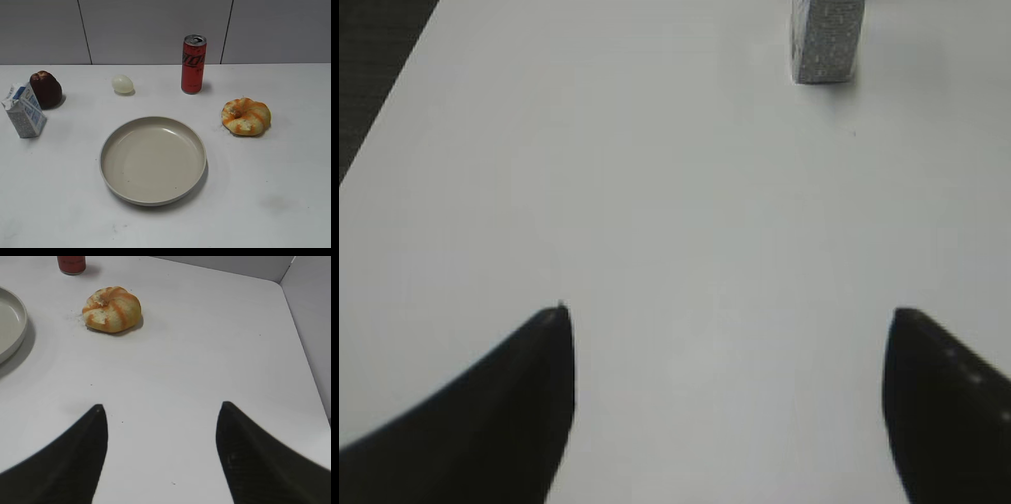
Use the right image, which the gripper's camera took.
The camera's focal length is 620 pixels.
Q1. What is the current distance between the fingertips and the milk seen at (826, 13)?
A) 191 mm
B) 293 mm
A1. B) 293 mm

